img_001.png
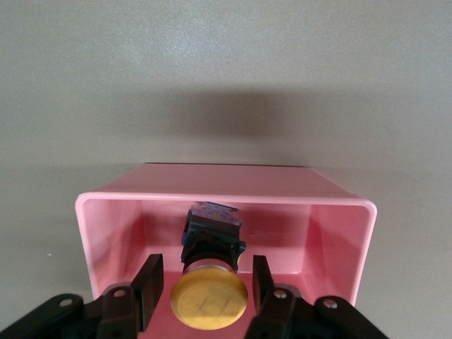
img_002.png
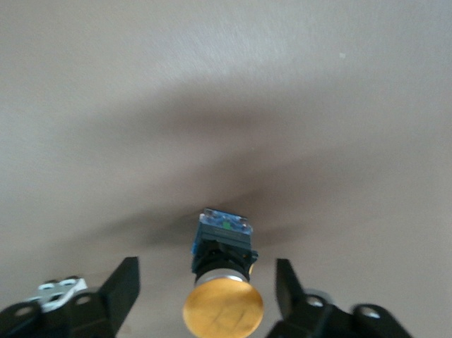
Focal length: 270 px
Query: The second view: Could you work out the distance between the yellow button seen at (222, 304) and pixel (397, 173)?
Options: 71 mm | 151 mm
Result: 151 mm
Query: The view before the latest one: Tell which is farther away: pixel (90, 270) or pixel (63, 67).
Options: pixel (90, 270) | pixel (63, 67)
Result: pixel (63, 67)
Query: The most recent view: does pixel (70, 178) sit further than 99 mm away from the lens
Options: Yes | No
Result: Yes
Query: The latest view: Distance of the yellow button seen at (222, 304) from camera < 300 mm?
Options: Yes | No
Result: Yes
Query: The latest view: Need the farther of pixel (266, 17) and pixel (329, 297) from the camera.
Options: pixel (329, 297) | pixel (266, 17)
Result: pixel (329, 297)
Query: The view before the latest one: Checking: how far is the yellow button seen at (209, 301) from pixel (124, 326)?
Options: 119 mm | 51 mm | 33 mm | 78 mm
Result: 51 mm
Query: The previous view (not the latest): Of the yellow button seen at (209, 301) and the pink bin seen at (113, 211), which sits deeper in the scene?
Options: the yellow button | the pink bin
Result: the pink bin
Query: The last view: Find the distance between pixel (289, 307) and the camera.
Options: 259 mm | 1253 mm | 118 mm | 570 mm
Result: 118 mm
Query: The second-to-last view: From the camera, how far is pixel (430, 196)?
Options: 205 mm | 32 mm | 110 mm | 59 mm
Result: 205 mm
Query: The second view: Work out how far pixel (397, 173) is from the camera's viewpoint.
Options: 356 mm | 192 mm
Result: 192 mm
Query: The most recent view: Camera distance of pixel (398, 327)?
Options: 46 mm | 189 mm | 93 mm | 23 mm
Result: 93 mm
